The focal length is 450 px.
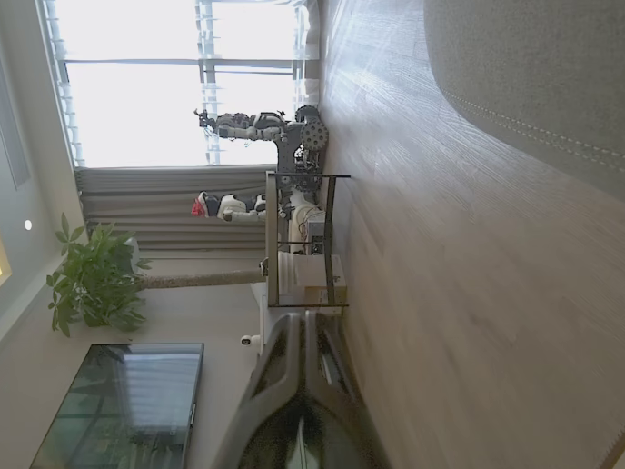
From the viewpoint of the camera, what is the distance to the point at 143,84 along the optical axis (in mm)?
3851

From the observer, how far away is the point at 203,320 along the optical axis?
3313 mm

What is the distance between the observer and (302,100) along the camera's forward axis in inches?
144.10

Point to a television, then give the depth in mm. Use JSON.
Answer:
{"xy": [120, 436], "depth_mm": 2417}

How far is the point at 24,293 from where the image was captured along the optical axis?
3874 mm

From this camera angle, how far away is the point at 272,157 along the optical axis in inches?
154.28

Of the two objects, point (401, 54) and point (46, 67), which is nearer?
point (401, 54)

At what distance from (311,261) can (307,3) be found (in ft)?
6.739

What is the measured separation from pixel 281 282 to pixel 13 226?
278.7 cm

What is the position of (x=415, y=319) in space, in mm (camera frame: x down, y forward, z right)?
(277, 1449, 332)

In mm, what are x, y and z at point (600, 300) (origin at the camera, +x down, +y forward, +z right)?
(96, 655, 418)

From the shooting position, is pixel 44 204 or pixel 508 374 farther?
pixel 44 204

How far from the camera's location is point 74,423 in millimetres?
2543

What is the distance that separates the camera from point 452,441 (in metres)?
1.178

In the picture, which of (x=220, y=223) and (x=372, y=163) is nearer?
(x=372, y=163)

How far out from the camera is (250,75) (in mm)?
3794

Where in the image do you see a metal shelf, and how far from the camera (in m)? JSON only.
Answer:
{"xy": [302, 236], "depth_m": 2.972}

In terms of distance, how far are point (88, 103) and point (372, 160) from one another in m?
3.070

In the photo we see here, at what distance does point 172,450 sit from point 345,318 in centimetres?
119.3

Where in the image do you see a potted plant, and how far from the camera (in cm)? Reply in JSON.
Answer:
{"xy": [96, 282], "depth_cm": 376.0}
